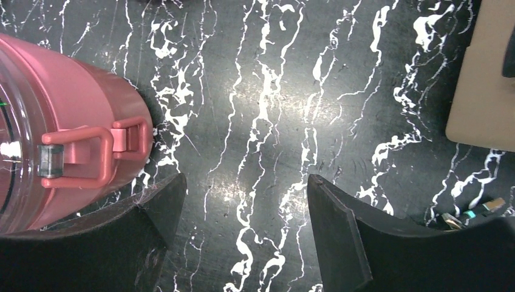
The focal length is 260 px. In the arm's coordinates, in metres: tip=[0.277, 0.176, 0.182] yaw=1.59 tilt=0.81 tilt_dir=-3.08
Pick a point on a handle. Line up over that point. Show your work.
Handle: at (63, 137)
Going straight down, the gripper lands at: (255, 154)
Offset right in the picture ≈ -0.100 m
Offset up in the picture ≈ 0.024 m
Picture right, in the arm's axes = (cos(yaw), sin(yaw)) = (cos(1.59), sin(1.59)) = (-0.019, 1.000)
Picture up, in the arm's axes = (-sin(yaw), cos(yaw)) = (-1.000, -0.019)
Move = offset right · picture right + offset up · picture up = -0.100 · (-0.019, 1.000) + 0.024 · (-1.000, -0.019) = (-0.022, -0.100) m
New position = tip + move = (0.277, 0.176) + (-0.022, -0.100) = (0.255, 0.076) m
Length of the move = √((-0.022)² + (-0.100)²) = 0.102 m
Lined up to begin with (within 0.02 m)? 0.102 ≥ 0.02, so no
